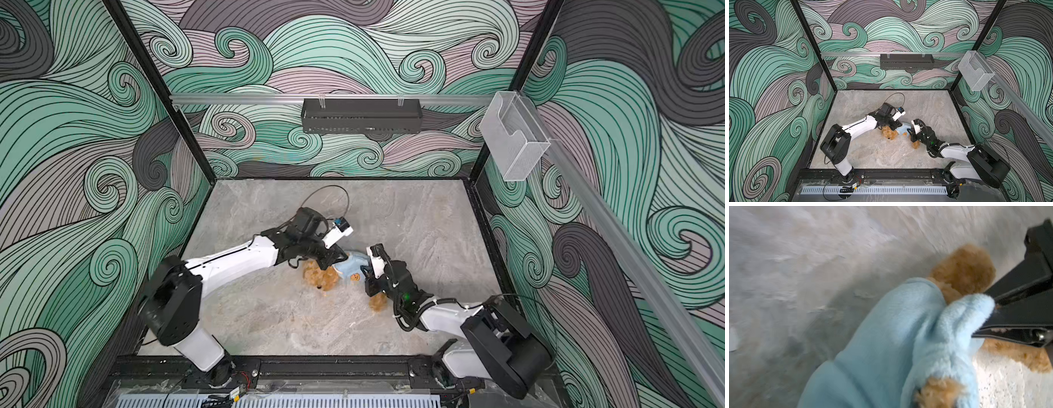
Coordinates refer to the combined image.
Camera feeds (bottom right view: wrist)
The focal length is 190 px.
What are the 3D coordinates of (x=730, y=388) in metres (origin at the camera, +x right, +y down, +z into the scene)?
(-0.134, 0.063, 0.207)

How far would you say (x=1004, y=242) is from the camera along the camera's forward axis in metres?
0.267

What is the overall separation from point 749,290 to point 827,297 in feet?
0.234

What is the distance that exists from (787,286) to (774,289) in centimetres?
1.1

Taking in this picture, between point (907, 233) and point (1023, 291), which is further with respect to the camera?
point (907, 233)

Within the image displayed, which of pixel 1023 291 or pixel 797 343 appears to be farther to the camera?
pixel 797 343

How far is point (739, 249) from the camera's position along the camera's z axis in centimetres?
23.2

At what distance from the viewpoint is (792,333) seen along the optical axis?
21.9 centimetres

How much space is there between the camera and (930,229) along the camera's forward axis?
0.259 meters

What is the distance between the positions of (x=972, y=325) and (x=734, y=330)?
0.217m

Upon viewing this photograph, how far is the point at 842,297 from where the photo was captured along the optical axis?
230mm

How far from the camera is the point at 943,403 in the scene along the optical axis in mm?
80

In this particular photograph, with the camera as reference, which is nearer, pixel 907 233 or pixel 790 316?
pixel 790 316

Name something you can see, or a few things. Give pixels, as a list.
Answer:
- garment (868, 361)

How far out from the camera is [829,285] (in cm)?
23.1

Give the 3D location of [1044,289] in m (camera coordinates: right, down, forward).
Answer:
(0.105, -0.010, 0.114)

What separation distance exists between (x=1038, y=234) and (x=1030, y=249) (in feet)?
0.044

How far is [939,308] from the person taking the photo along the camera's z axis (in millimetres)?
138
